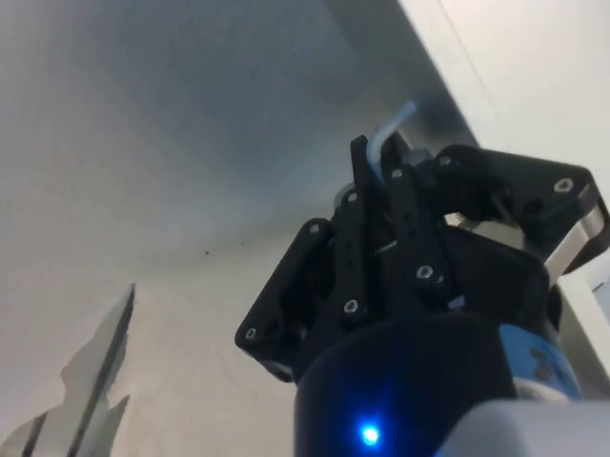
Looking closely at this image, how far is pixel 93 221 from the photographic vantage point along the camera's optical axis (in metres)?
0.487

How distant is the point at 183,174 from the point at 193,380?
0.211 meters

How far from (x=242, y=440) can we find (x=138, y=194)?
29.6 centimetres

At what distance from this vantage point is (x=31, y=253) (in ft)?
1.577

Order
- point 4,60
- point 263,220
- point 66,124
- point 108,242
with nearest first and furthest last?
point 4,60, point 66,124, point 108,242, point 263,220

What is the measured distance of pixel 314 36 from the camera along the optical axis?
487 millimetres

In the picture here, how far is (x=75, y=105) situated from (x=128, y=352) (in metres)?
0.227

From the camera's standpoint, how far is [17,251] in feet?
1.565

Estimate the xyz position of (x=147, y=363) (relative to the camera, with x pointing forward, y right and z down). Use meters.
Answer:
(0.551, -0.151, 0.118)

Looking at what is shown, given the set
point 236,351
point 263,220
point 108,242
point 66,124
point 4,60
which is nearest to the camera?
point 4,60

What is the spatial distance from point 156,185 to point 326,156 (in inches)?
6.03

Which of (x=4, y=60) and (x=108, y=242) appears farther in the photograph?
(x=108, y=242)

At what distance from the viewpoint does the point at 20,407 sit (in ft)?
1.737

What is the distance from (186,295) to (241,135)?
6.21 inches

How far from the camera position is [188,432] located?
0.598 m

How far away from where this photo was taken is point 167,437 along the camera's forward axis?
1.942 feet

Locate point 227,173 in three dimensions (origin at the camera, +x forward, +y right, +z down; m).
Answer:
(0.507, -0.070, -0.057)

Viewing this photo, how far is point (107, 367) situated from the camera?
0.541m

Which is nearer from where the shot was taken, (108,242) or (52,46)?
(52,46)

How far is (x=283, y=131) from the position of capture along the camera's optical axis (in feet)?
1.669

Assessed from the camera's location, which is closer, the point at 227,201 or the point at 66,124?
the point at 66,124

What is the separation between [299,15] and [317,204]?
0.166 m

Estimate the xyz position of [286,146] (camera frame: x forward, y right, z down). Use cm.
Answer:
(51.5, -1.8, -8.2)
